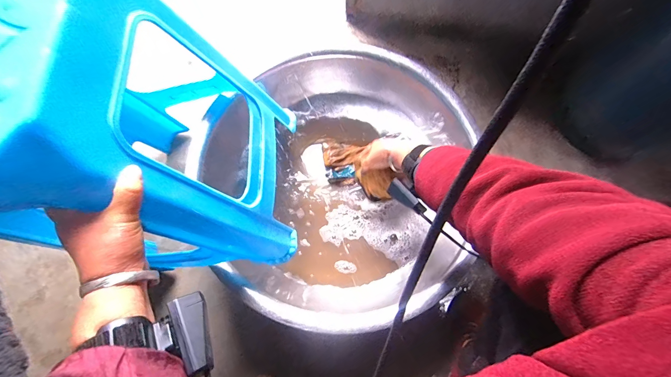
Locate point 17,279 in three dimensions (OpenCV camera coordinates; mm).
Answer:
(-703, 202, 647)

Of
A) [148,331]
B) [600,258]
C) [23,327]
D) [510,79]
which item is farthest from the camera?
[510,79]

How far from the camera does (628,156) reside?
741 millimetres

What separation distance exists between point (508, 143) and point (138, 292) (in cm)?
85.8

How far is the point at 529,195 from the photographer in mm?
263

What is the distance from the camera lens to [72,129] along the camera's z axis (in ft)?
0.807

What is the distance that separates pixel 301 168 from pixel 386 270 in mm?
319

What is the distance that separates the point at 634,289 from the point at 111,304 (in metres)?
0.369

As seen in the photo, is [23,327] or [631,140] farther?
[631,140]

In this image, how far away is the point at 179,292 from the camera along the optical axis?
64.4 cm

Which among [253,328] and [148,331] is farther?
[253,328]

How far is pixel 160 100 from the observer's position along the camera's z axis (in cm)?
62.0

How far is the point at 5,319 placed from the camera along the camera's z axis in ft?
1.981

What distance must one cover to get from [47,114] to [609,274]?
41.5 cm

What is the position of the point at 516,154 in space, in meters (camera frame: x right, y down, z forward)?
(0.487, -0.092, 0.785)

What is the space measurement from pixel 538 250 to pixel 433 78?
517 mm

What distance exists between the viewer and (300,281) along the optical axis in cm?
63.2

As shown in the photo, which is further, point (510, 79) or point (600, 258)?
point (510, 79)

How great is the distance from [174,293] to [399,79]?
76.2 centimetres

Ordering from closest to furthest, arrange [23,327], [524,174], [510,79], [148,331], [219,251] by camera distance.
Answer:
[148,331] → [524,174] → [219,251] → [23,327] → [510,79]

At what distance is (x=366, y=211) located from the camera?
67.5 centimetres

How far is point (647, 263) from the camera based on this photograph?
16.9cm

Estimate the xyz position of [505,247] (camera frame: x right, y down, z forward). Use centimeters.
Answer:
(14.9, 5.2, 25.6)
